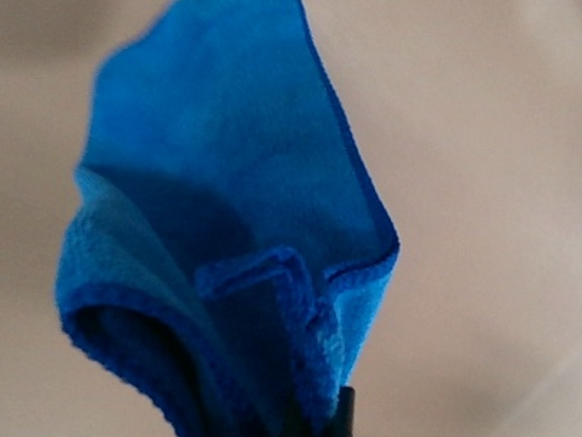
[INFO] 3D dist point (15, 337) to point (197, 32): 0.356 meters
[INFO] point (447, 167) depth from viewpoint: 0.541 meters
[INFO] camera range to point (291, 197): 0.172 meters
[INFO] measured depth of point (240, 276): 0.141 meters
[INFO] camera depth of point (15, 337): 0.477 meters
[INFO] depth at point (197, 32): 0.227 meters
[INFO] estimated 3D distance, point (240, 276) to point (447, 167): 0.438 meters
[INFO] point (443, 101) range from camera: 0.499 meters
